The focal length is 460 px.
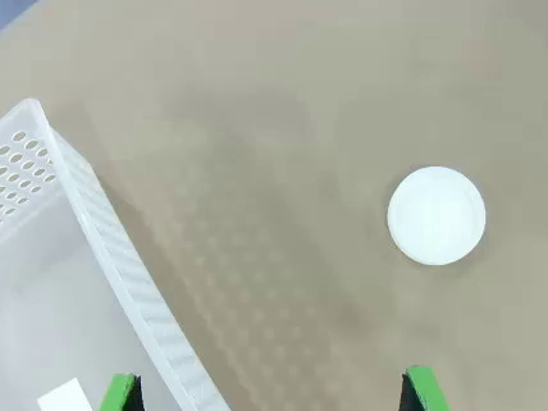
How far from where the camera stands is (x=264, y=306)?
254mm

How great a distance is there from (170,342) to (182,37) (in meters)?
0.198

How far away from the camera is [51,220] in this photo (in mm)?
283

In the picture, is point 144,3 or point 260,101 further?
point 144,3

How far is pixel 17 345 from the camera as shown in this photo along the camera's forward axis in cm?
26.7

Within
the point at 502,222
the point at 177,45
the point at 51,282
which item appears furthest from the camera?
the point at 177,45

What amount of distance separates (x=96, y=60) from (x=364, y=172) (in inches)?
7.83

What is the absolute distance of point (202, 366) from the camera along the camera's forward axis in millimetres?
250

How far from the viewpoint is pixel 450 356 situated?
236 millimetres

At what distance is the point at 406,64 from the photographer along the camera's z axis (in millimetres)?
278

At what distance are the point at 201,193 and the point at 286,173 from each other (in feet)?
0.167

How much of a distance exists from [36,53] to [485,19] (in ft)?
1.070

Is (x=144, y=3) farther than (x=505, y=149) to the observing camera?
Yes

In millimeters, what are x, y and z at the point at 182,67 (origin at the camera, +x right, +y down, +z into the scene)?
(-60, -92, 293)

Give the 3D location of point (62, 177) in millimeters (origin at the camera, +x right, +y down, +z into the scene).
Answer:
(-100, -15, 205)

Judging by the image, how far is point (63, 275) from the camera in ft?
0.897

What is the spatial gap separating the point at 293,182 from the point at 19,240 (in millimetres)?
188

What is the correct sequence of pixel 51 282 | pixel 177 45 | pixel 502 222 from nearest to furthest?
pixel 502 222, pixel 51 282, pixel 177 45

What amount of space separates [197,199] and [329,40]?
13.2 centimetres

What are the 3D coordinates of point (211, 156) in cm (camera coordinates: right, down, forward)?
(-3.7, -2.9, 27.6)

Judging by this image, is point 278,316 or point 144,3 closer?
point 278,316

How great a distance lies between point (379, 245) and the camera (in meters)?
0.254

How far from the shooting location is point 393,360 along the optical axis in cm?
23.9
